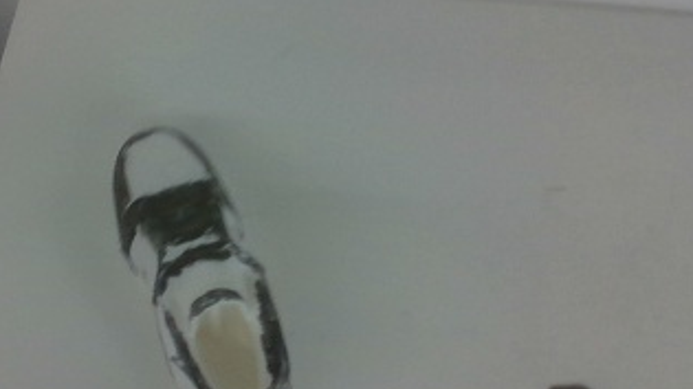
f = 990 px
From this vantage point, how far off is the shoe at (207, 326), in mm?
About 392 millimetres.
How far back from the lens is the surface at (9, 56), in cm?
About 54.3 centimetres.
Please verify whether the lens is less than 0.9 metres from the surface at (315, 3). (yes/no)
Yes.
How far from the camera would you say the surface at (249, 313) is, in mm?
About 398 millimetres.
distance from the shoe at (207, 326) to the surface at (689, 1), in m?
About 0.333 metres.
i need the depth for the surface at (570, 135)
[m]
About 0.535 metres.
